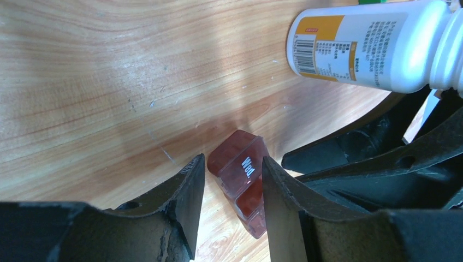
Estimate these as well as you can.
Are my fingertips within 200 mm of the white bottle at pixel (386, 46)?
Yes
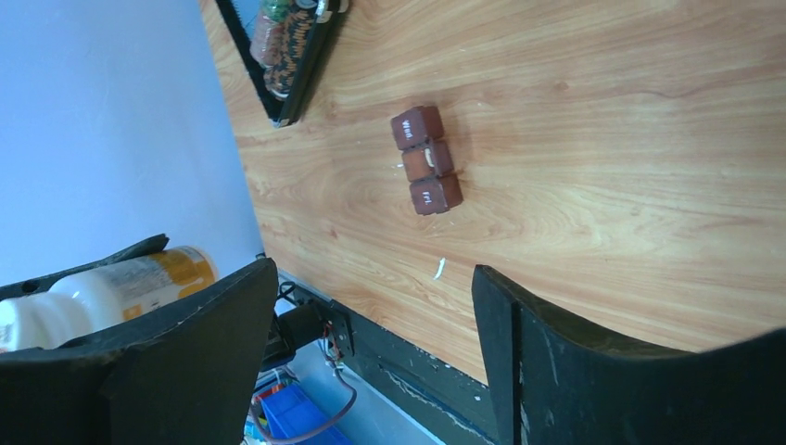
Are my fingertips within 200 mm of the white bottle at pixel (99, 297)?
Yes
